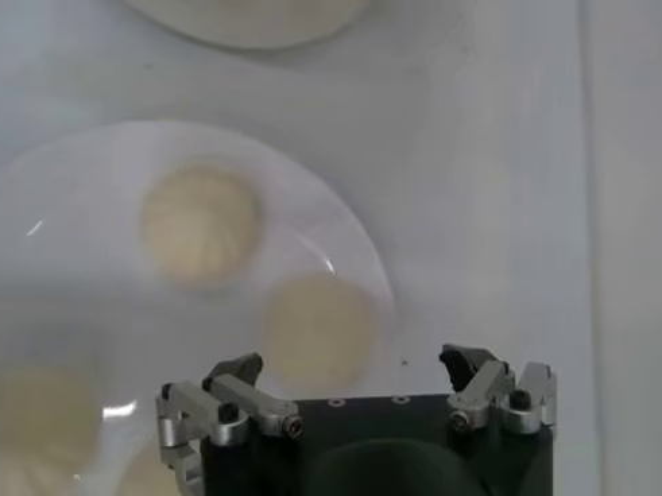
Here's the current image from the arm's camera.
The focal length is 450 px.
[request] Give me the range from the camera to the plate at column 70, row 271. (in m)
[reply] 0.290 metres
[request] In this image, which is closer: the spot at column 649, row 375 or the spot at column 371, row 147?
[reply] the spot at column 371, row 147
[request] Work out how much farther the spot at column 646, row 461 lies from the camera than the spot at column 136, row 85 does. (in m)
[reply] 0.111 metres
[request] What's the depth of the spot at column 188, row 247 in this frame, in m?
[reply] 0.319 metres
